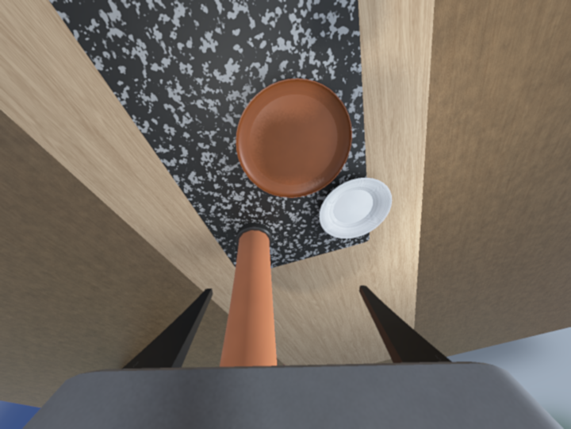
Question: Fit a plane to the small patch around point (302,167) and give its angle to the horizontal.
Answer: 0 deg

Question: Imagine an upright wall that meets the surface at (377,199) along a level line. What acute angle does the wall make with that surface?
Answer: 66 deg

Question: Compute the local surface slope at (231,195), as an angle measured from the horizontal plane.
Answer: 0 deg

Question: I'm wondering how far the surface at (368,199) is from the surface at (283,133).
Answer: 25.5 centimeters

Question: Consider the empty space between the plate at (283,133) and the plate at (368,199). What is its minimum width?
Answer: 2.0 centimeters

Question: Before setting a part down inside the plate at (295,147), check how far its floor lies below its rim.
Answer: 1.5 centimeters

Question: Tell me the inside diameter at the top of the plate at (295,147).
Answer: 21.1 centimeters

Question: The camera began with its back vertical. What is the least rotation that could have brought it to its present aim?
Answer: 54 deg

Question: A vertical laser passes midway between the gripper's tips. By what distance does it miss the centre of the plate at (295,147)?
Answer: 4.9 centimeters

